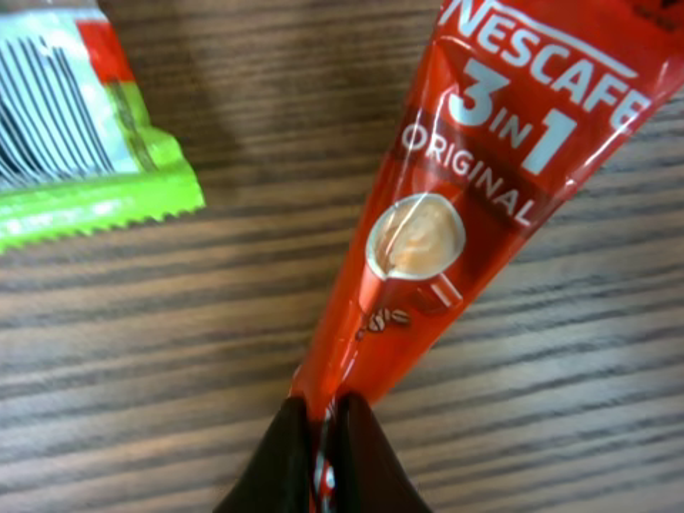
> Say the move that gets the fingers lined up with the red packet @ (549, 73).
Slide 1.4 inches to the right and 2.6 inches up.
> To center the gripper on the bright green packet @ (23, 157), go left or right?
Left.
> From the gripper's perspective, how far above or below its aim is the bright green packet @ (23, 157)?
2.2 inches up.
> Along the direction of approach, how far does the red packet @ (549, 73) lie ahead of the tips?
0.2 inches forward.
